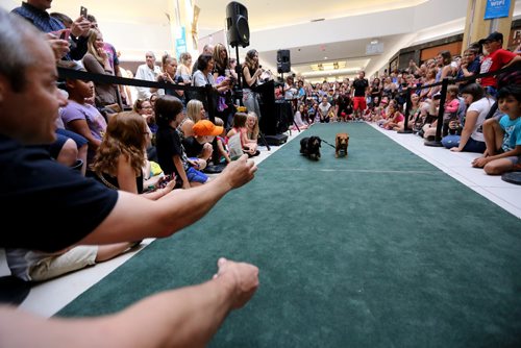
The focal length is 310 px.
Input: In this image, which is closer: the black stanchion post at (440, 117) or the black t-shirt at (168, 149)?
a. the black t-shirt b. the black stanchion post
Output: a
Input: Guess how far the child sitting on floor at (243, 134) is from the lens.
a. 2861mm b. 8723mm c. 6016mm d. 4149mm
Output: d
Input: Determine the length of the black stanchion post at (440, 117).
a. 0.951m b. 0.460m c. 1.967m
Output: a
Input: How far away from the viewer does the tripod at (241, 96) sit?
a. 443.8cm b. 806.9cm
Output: a
